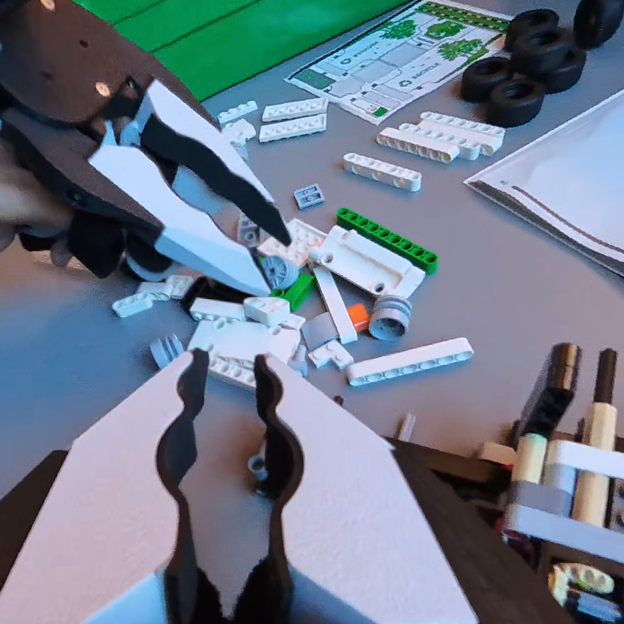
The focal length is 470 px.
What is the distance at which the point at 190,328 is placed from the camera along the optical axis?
265 mm

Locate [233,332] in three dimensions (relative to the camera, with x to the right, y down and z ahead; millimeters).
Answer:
(-43, 13, 249)

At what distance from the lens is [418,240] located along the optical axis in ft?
0.941

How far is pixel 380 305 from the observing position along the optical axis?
236 millimetres

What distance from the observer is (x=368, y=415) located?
0.702 ft

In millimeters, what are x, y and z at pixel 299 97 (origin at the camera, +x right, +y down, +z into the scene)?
(-16, -160, 415)

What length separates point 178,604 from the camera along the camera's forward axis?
6.3cm

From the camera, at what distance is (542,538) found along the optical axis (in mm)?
129

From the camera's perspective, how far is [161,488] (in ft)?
0.254

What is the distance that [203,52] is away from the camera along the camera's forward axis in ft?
1.366

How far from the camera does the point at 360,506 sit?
0.079 metres
